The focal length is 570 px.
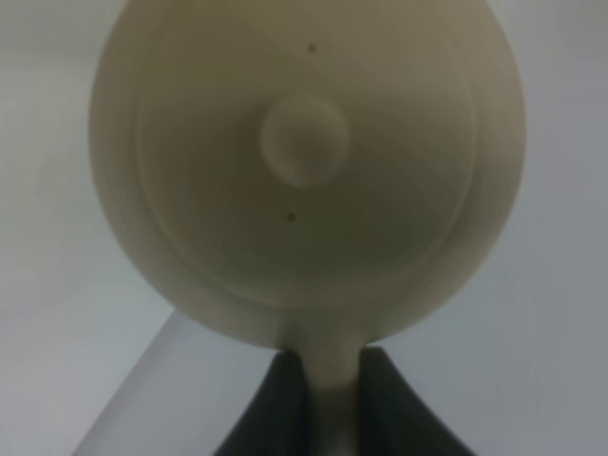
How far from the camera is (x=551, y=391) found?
0.379m

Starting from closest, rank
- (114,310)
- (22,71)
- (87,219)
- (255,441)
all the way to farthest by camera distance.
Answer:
(255,441) → (22,71) → (87,219) → (114,310)

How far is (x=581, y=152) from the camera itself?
321 millimetres

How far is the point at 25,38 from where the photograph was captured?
175mm

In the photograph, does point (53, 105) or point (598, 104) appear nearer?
point (53, 105)

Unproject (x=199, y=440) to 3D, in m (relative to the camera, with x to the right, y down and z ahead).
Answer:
(-0.081, 0.164, 0.454)

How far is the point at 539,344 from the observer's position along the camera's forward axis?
373mm

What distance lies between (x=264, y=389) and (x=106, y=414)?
18.79 inches

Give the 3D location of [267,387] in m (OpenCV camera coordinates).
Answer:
(-0.006, 0.027, 0.099)

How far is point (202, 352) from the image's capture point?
436 millimetres

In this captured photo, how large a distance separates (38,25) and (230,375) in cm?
30.2

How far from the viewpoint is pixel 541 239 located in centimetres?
34.7

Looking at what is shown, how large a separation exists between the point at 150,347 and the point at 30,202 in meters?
0.257

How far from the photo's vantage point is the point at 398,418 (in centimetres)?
8.7

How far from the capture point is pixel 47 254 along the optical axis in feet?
0.891

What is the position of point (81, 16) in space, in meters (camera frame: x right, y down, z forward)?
(-0.069, -0.067, 0.181)

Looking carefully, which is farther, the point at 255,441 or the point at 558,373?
the point at 558,373

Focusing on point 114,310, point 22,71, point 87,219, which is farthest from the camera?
point 114,310

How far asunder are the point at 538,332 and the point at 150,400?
31.1 centimetres

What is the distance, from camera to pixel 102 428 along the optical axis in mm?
531

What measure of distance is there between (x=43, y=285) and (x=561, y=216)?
0.945 feet

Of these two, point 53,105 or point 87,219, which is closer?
point 53,105

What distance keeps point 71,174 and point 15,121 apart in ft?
0.141
